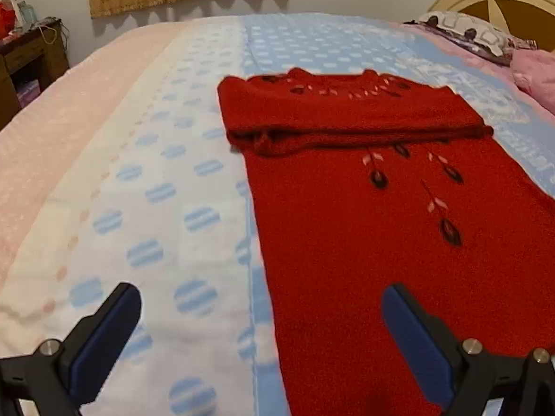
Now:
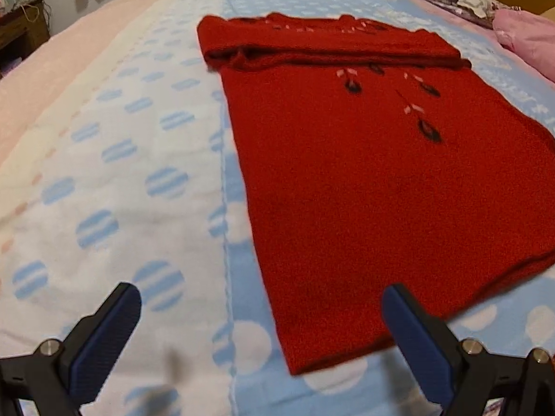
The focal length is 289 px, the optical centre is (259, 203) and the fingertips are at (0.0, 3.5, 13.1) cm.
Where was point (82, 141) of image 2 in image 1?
[105, 231]
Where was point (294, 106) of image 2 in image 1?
[320, 209]
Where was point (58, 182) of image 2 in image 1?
[84, 280]
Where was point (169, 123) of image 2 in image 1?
[194, 223]
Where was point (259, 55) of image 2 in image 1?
[283, 136]
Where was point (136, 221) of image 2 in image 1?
[169, 338]
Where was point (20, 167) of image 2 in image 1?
[41, 251]
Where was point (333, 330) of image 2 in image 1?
out of view
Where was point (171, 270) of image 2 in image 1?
[204, 387]
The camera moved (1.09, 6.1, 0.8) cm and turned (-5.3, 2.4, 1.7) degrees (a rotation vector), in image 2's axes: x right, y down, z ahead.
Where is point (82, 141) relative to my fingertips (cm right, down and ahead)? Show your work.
In image 1: (105, 231)
Lens distortion: too large to triangulate
Depth ≈ 21.3 cm
Right of the camera ≈ -15.3 cm
Down from the camera ≈ -5.4 cm
Offset = (right, down, depth) - fingertips = (-15.3, -5.4, 21.3) - (0.0, 3.5, 13.1) = (-15.3, -8.9, 8.2) cm
Would the fingertips close on that exact spot? no
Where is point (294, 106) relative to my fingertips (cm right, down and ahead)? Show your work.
In image 1: (320, 209)
Lens distortion: small
Corrected for the turn = (320, 209) rotated by (5.3, -2.4, -1.7) degrees = (307, 181)
Parallax in y = 181 - 106 = 75 px
Pixels from centre = 181 - 203 = -22 px
Depth = (focal length * move down - pixels from centre * move ahead) / parallax = (289 * 6.1 - (-22) * 0.8) / 75 = (1762.9 - (-17.6)) / 75 = 1780.5 / 75 = 23.7 cm
Right of the camera ≈ 3.0 cm
Down from the camera ≈ -8.3 cm
Offset = (right, down, depth) - fingertips = (3.0, -8.3, 23.7) - (0.0, 3.5, 13.1) = (3.0, -11.8, 10.6) cm
Would the fingertips close on that exact spot? no
